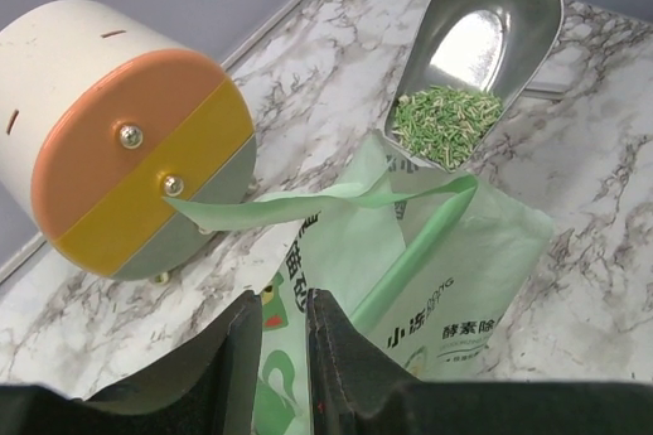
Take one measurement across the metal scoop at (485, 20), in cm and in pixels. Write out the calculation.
Actual span ≈ 8.0 cm
Edges: (430, 1), (553, 45)
Apparent span = √((553 - 430)² + (45 - 1)²) = 131 px
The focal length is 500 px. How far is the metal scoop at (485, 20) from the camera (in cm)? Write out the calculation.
Distance = focal length × actual span / apparent span = 500 × 8.0 / 131 = 30.5 cm
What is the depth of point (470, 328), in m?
0.335
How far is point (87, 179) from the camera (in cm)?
41.7
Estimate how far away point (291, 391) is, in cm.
32.4
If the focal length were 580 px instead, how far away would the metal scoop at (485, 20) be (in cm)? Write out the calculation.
Distance = focal length × actual span / apparent span = 580 × 8.0 / 131 = 35.4 cm
